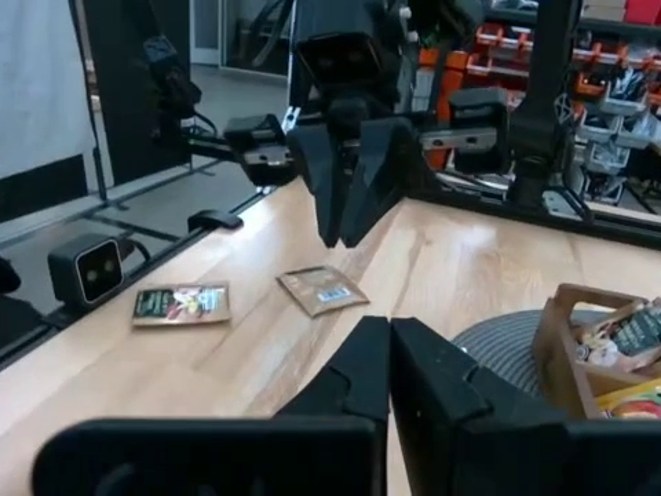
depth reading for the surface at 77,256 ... 0.342 meters.
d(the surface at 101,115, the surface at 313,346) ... 2.529 meters.
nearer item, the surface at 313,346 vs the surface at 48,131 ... The surface at 313,346.
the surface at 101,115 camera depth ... 2.421 meters.
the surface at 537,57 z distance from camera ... 0.562 meters.
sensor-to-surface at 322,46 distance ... 0.253 meters.
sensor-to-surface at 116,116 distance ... 2.514 meters.
